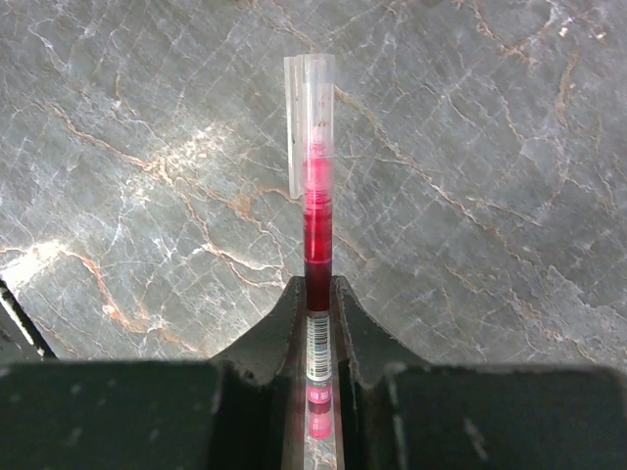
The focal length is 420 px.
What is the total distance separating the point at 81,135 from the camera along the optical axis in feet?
0.697

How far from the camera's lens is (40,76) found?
210 millimetres

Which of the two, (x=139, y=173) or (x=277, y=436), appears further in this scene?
(x=139, y=173)

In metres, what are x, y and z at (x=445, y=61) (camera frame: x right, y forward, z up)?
(0.059, 0.188, 0.078)

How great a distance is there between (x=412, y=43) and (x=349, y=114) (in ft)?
0.137

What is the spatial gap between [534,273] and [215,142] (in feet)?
0.543

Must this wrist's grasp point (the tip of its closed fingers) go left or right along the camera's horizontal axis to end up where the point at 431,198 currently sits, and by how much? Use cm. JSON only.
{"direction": "right", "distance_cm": 5.3}

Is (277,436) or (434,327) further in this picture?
(434,327)

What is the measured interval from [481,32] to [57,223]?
0.226 metres

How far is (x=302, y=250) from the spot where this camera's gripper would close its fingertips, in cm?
6.1

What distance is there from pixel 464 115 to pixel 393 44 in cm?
4.5

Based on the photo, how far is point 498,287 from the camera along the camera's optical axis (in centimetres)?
20.1

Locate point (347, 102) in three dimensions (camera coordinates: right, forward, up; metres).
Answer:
(0.016, 0.196, 0.061)

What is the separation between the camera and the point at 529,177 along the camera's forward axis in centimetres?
19.2

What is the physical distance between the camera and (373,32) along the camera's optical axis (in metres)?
0.190

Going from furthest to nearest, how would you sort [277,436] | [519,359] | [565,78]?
[519,359], [565,78], [277,436]

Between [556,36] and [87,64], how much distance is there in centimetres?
21.7

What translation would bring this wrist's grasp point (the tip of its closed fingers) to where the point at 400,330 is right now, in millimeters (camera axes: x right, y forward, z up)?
(41, 61, -30)

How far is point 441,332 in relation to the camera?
8.19 inches

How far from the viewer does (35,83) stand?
0.692 ft

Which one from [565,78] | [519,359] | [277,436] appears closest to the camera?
[277,436]

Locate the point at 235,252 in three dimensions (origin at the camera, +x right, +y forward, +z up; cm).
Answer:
(-3.9, 21.3, -0.9)

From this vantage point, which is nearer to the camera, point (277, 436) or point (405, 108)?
point (277, 436)

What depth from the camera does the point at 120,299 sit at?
0.736ft

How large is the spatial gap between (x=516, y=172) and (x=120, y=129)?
19.0 cm

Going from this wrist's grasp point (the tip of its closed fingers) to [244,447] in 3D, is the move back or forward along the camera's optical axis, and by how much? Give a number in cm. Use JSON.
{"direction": "back", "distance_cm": 11.3}

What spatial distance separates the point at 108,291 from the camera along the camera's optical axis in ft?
0.736
